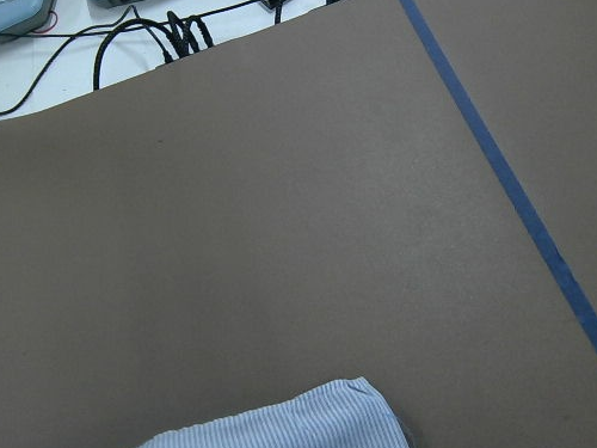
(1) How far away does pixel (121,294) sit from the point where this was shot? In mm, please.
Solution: 362 millimeters
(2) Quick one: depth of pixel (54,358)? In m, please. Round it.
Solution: 0.35 meters
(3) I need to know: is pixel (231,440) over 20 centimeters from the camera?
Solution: yep
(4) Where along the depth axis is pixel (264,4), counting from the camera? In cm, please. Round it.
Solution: 63 centimeters
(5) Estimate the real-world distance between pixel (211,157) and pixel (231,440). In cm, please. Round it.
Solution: 20 centimeters
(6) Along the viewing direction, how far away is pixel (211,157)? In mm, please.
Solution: 403 millimeters
